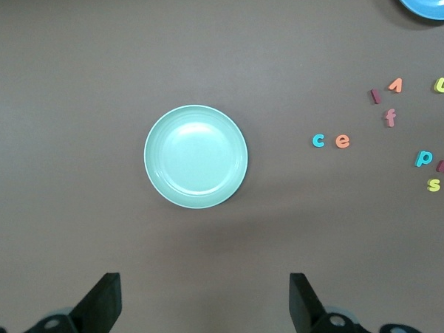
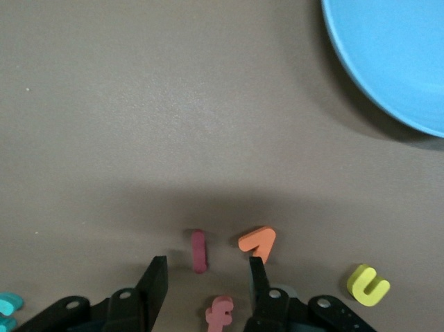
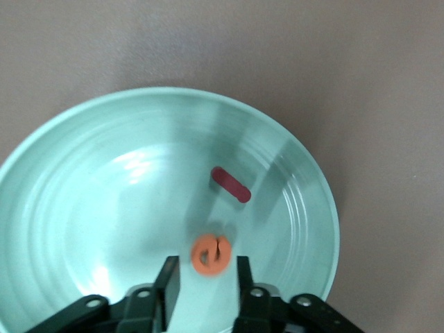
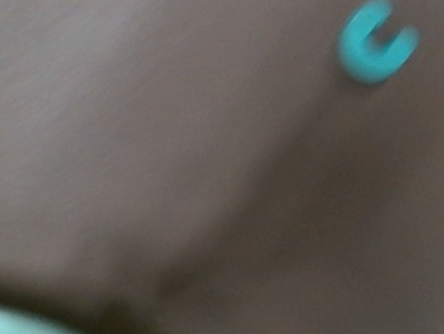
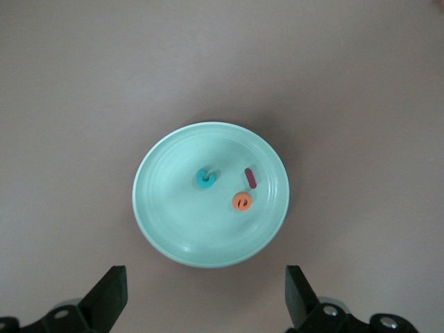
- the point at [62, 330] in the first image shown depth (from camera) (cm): 9.9
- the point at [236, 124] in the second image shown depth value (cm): 18.1
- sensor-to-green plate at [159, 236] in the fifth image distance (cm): 35.6
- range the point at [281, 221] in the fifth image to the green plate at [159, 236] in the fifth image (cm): 16.2
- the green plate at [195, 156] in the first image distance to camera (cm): 55.9
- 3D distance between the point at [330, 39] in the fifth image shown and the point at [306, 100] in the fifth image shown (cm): 7.6
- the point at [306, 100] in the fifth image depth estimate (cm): 34.3
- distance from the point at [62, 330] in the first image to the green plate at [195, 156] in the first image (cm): 46.7
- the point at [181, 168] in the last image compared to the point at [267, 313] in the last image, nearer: point at [181, 168] in the last image
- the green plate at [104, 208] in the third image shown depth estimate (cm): 15.7
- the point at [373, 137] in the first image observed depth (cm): 54.4
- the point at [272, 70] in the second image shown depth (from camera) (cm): 18.1
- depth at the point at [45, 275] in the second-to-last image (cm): 21.0
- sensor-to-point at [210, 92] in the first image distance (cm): 54.7
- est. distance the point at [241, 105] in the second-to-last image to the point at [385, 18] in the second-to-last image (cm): 5.9
